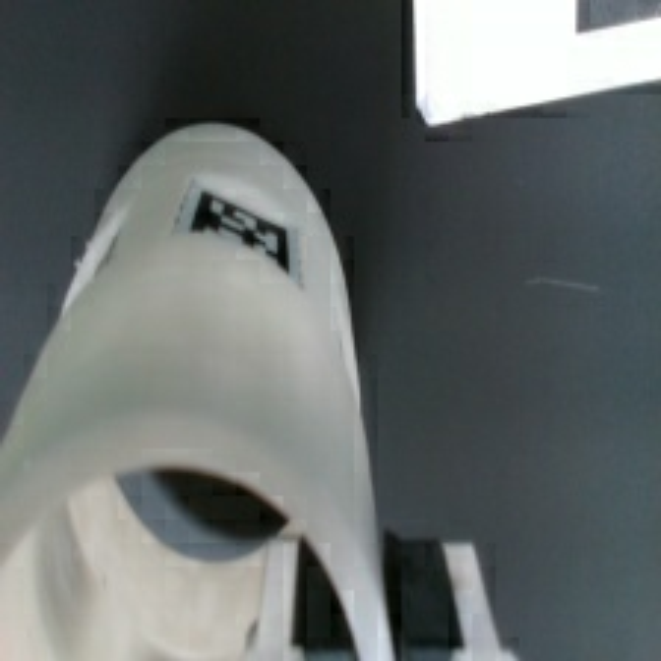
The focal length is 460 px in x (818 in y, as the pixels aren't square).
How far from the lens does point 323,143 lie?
0.16 metres

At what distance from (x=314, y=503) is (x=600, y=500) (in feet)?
0.48

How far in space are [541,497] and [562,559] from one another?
18 mm

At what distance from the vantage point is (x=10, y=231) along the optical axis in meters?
0.16

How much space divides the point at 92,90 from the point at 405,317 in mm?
112

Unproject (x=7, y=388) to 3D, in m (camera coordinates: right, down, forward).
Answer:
(-0.115, 0.012, 0.163)

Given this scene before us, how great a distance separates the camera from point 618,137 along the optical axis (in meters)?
0.16

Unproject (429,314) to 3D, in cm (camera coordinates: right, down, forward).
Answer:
(3.4, -0.2, 16.6)

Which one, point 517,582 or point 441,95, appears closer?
point 441,95

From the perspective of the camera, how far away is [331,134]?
6.14 inches

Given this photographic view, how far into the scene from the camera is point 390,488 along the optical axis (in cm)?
17.5

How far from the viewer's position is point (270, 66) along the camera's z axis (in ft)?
0.50

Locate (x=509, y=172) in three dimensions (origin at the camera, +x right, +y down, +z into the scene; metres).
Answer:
(0.060, -0.029, 0.160)

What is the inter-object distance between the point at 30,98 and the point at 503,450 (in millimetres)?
176

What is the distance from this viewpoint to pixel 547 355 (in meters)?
0.17

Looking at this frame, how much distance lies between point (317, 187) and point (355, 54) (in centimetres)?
2.7

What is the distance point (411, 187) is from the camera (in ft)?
0.52

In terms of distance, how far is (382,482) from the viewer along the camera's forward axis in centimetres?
17.4

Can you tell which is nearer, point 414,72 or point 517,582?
point 414,72

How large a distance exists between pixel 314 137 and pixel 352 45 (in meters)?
0.02
